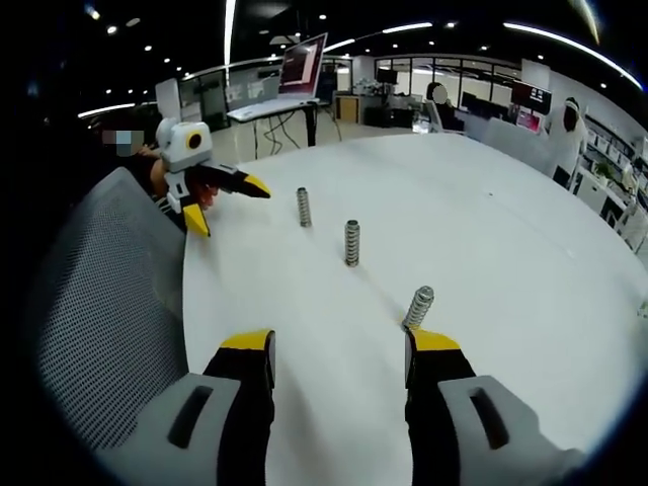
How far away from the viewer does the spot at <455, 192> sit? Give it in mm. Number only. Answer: 395
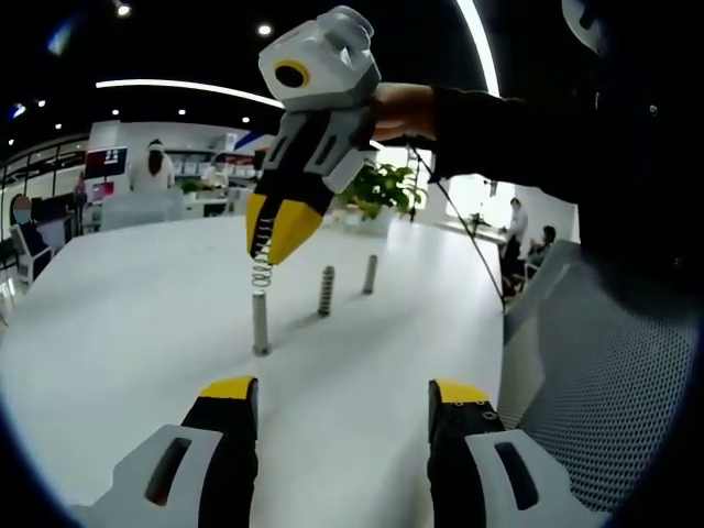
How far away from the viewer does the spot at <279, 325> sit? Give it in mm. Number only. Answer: 240
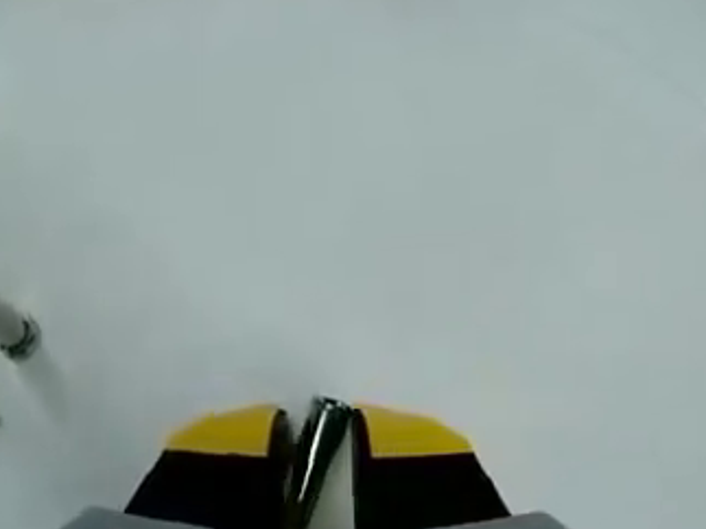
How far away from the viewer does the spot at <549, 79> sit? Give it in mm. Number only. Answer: 231
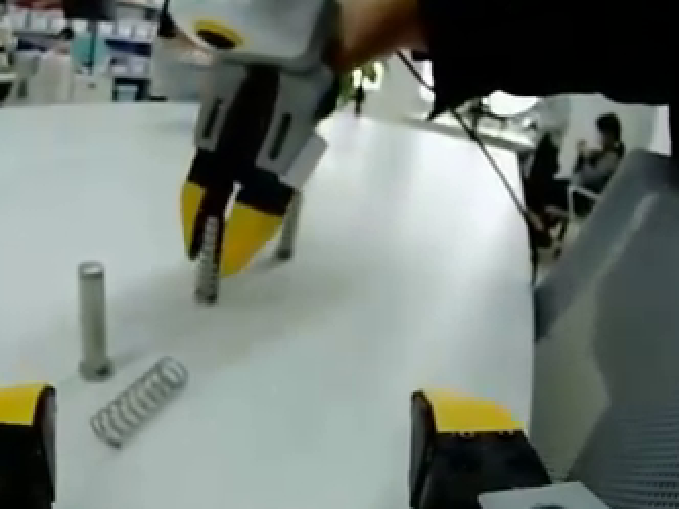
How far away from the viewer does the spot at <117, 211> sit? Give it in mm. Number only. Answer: 375
